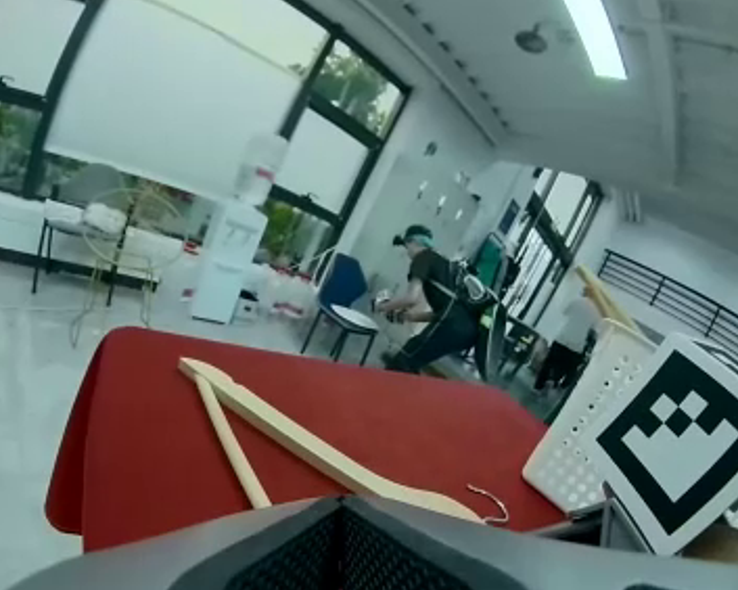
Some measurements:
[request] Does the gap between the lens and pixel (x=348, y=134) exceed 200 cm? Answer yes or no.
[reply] yes
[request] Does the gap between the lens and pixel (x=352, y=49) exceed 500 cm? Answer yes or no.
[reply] no
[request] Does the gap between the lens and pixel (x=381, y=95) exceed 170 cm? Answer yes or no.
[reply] yes
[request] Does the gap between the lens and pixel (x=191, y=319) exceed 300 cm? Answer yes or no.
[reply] no
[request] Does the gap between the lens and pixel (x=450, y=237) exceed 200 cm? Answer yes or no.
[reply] yes
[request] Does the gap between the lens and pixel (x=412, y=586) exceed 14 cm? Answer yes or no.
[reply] no
